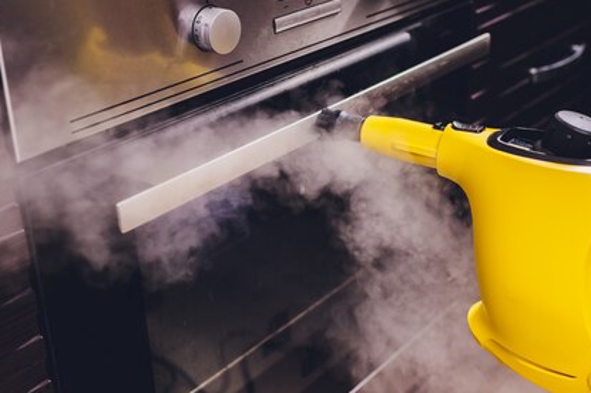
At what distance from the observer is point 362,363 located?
109 centimetres

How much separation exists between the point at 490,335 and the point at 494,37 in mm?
529

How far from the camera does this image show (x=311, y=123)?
2.79 feet

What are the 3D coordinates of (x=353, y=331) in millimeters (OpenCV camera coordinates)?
(78, 178, 1069)

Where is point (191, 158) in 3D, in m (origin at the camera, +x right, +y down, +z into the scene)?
(-0.10, -0.04, 0.76)

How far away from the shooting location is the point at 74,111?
25.8 inches

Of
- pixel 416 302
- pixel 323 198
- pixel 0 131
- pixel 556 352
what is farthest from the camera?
pixel 416 302

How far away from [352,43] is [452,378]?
0.64 metres

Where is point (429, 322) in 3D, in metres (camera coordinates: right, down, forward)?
(0.20, 0.19, 1.19)

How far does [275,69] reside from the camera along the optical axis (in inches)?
32.7

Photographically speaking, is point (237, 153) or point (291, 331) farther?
point (291, 331)

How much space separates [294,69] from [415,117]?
27 centimetres

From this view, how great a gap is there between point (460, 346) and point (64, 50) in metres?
0.89

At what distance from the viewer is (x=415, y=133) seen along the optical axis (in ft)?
2.55

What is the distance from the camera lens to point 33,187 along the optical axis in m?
0.65

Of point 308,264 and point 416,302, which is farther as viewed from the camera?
point 416,302

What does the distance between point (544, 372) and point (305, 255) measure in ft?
1.04

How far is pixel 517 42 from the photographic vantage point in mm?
1235

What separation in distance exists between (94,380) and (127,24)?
32cm

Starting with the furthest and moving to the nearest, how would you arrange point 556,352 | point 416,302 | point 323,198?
point 416,302, point 323,198, point 556,352

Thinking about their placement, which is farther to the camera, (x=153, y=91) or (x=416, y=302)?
(x=416, y=302)

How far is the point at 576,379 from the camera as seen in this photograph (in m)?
0.75

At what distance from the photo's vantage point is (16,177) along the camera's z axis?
63 centimetres
